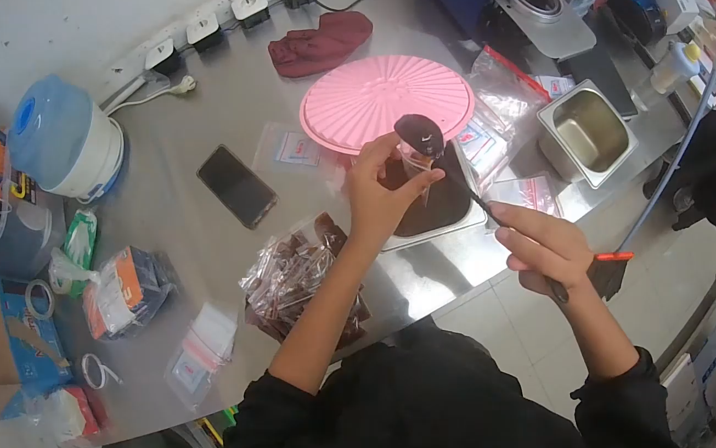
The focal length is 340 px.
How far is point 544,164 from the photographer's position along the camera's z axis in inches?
22.58

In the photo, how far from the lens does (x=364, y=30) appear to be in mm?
616

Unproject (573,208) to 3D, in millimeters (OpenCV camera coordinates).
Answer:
(406, -27, 545)

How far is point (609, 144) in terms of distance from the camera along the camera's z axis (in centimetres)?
51.2

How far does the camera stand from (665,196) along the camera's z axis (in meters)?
1.301

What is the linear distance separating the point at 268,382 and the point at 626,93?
882 millimetres

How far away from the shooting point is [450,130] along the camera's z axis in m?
0.463

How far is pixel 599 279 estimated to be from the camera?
3.889ft

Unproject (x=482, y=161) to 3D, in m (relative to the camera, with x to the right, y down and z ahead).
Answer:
(0.201, -0.102, 0.517)

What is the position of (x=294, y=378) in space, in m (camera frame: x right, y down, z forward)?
(-0.071, 0.165, 0.331)

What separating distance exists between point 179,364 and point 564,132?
0.861 metres

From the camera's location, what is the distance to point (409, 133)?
10.64 inches

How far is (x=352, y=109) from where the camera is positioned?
1.681 feet

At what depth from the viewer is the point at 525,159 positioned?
0.611m

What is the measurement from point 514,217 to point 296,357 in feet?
0.837

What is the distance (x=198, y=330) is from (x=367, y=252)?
1.254 feet
